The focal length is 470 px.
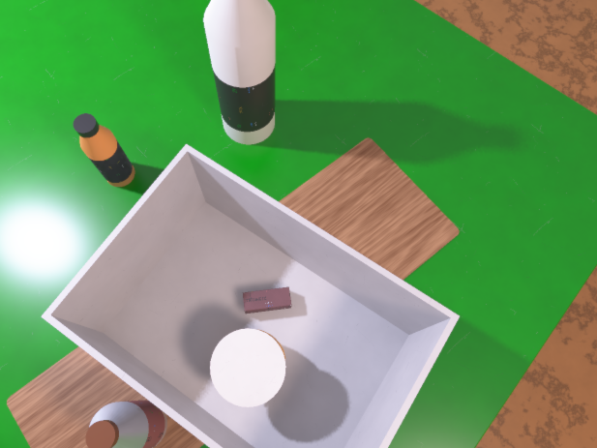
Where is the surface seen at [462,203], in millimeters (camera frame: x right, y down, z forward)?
(261, -32, 756)

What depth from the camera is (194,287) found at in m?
0.683

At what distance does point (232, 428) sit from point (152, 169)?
1.358ft

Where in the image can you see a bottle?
(104, 151)

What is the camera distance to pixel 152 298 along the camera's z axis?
675 mm

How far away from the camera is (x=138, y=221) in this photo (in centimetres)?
56.1

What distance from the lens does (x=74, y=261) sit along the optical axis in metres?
0.692

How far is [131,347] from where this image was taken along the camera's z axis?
0.650 m

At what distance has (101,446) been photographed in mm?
458

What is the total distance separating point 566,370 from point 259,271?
1027 millimetres

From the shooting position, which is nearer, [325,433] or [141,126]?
[325,433]

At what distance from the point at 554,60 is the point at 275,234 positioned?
1451 mm

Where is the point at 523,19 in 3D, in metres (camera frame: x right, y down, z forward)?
(0.791, -0.718, 1.691)

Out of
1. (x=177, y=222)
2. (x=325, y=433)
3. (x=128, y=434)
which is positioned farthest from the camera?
(x=177, y=222)

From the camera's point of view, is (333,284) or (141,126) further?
(141,126)

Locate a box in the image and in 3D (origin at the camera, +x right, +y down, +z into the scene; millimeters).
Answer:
(267, 300), at (-44, 109, 658)

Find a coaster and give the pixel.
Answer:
(248, 368)

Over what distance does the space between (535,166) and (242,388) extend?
1.919ft

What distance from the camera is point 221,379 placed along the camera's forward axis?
0.570m

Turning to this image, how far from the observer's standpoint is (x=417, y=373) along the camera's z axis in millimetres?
507
